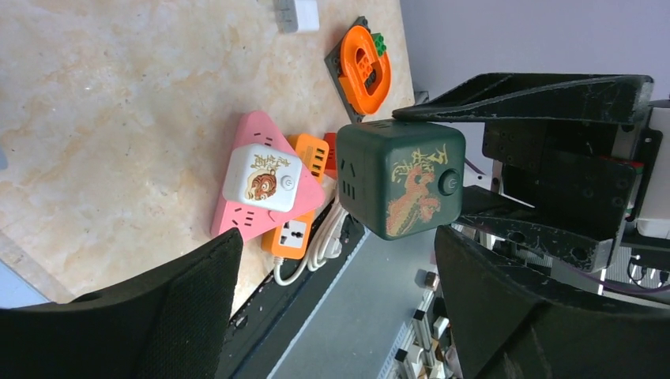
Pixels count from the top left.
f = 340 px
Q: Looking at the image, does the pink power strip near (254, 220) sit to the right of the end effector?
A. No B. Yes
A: A
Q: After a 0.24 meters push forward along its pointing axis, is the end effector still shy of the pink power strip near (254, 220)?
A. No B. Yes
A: A
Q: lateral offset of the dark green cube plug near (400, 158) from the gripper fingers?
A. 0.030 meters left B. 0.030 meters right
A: B
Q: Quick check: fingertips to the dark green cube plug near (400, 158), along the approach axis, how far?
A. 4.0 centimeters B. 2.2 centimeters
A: A
